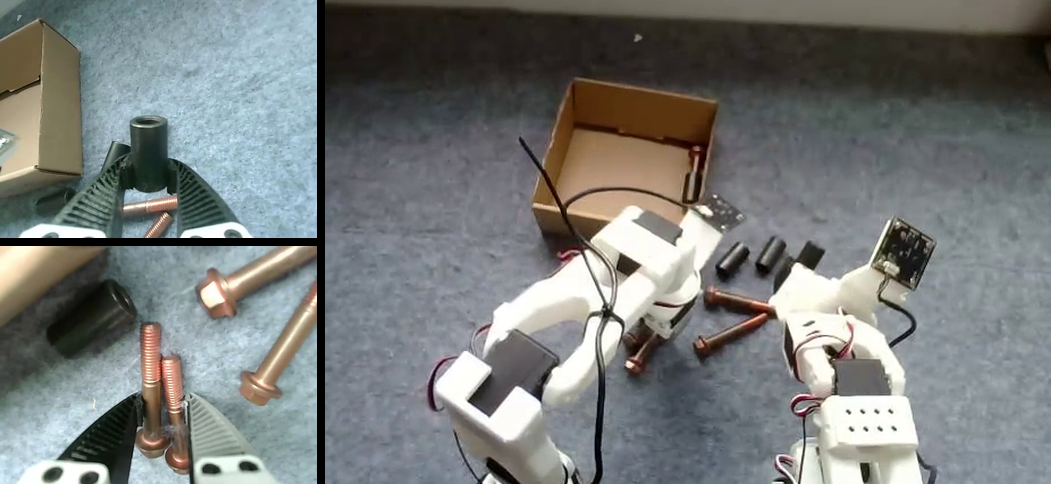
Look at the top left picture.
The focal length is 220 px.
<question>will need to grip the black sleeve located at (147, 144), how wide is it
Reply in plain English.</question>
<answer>It measures about 18 mm.</answer>
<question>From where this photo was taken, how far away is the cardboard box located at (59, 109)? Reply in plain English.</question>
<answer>Around 207 mm.</answer>
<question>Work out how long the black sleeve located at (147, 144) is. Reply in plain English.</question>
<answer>About 39 mm.</answer>
